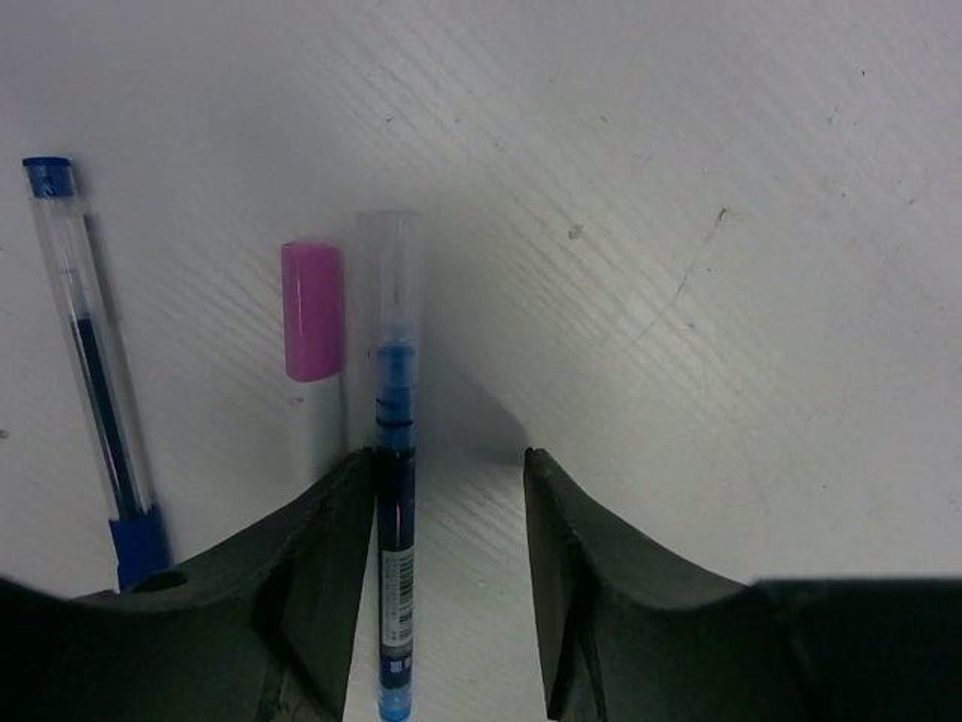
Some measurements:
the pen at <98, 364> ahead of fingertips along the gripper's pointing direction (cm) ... 1.0
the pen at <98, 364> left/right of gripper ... left
